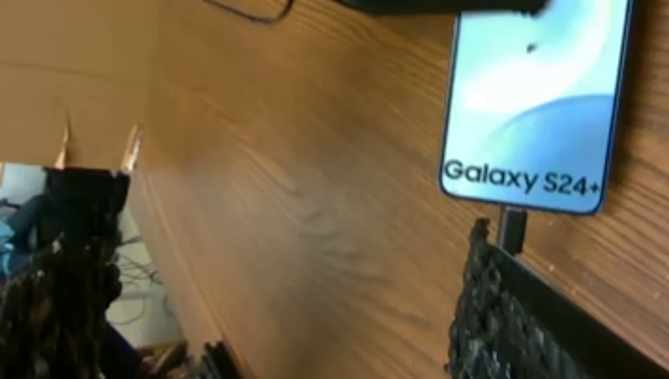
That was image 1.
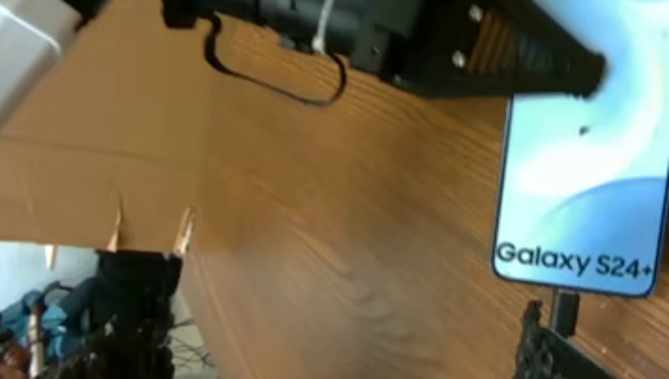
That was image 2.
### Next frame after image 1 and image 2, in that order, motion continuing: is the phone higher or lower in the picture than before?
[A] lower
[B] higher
A

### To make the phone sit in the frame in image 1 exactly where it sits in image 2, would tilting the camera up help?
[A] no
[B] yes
B

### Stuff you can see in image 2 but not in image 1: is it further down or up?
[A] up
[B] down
A

